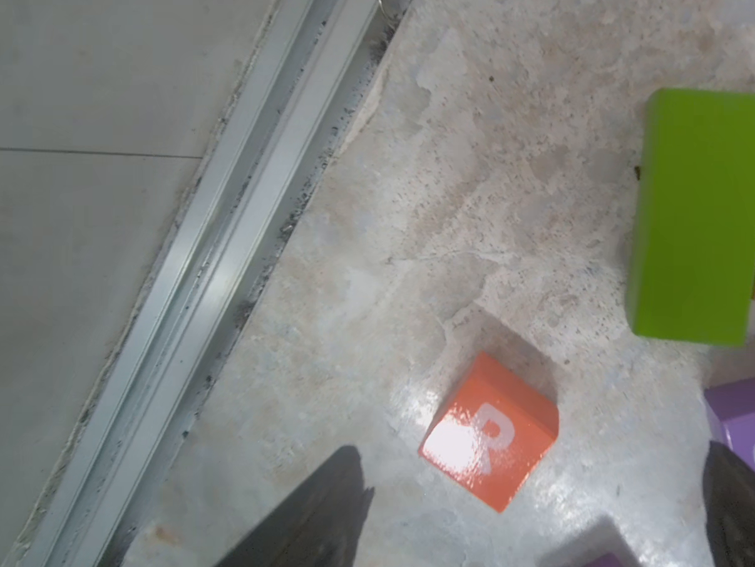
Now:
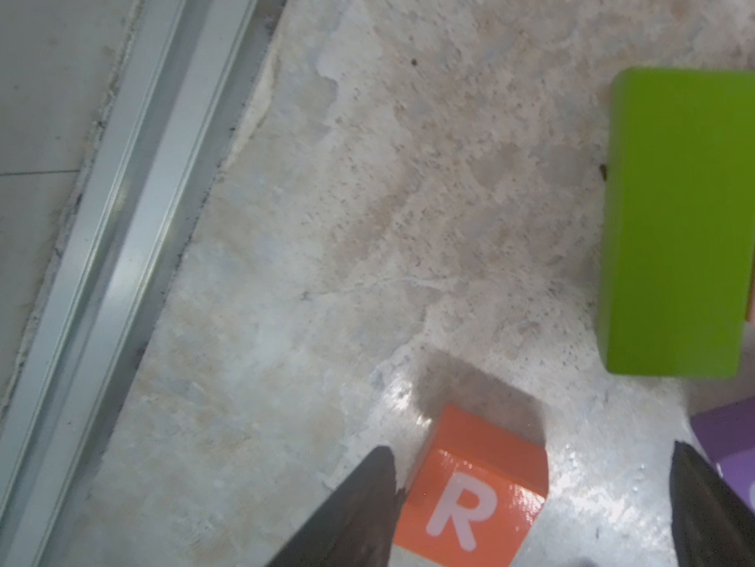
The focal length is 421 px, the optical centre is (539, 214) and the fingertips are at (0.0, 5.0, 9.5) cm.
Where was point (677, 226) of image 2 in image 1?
[695, 215]
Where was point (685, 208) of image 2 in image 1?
[702, 202]
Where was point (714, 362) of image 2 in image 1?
[724, 333]
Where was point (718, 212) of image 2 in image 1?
[729, 206]
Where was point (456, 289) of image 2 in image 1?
[510, 263]
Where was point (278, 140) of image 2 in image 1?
[381, 134]
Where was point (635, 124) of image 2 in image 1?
[663, 132]
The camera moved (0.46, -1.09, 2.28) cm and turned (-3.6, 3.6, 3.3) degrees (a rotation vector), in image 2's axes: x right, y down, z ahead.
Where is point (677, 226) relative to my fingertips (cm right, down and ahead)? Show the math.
Match in image 1: (695, 215)
Lens distortion: small
Corrected for the turn = (695, 215) rotated by (3.6, -3.6, -3.3) degrees = (665, 181)
Disparity in y = 181 - 226 = -45 px
Pixels from centre = 181 - 214 = -33 px
Depth = (focal length * move down - pixels from centre * move ahead) / disparity = (421 * (-1.09) - (-33) * 2.28) / (-45) = (-458.89 - (-75.24)) / (-45) = -383.65 / (-45) = 8.5 cm
Right of the camera = (x - centre x) * depth / focal length = (677 - 539) * 8.5 / 421 = 2.8 cm
Down from the camera = (y - centre y) * depth / focal length = (226 - 214) * 8.5 / 421 = 0.2 cm
Offset = (right, down, depth) - fingertips = (2.8, 0.2, 8.5) - (0.0, 5.0, 9.5) = (2.8, -4.8, -1.0) cm
Is that point where the fingertips would close? no
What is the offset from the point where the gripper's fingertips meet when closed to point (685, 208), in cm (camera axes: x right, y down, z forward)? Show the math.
Match in image 1: (702, 202)
Lens distortion: small
Corrected for the turn = (702, 202) rotated by (3.6, -3.6, -3.3) degrees = (671, 168)
Disparity in y = 168 - 208 = -40 px
Pixels from centre = 168 - 214 = -46 px
Depth = (focal length * move down - pixels from centre * move ahead) / disparity = (421 * (-1.09) - (-46) * 2.28) / (-40) = (-458.89 - (-104.88)) / (-40) = -354.01 / (-40) = 8.9 cm
Right of the camera = (x - centre x) * depth / focal length = (685 - 539) * 8.9 / 421 = 3.1 cm
Down from the camera = (y - centre y) * depth / focal length = (208 - 214) * 8.9 / 421 = -0.1 cm
Offset = (right, down, depth) - fingertips = (3.1, -0.1, 8.9) - (0.0, 5.0, 9.5) = (3.1, -5.1, -0.6) cm
Is that point where the fingertips would close? no
